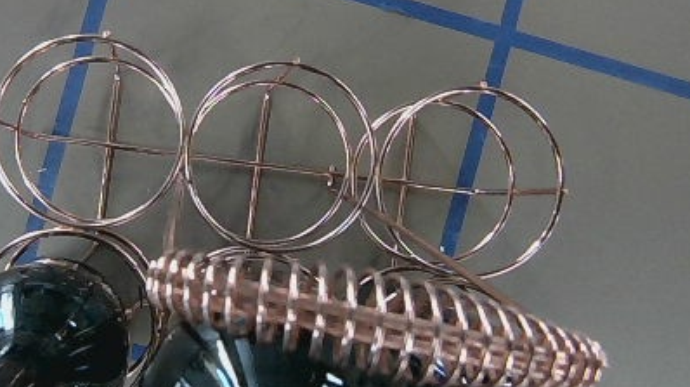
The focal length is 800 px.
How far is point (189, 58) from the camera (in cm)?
47.2
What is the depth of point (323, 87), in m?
0.474
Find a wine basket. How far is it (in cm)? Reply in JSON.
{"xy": [390, 314], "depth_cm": 15.5}
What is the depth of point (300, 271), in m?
0.164
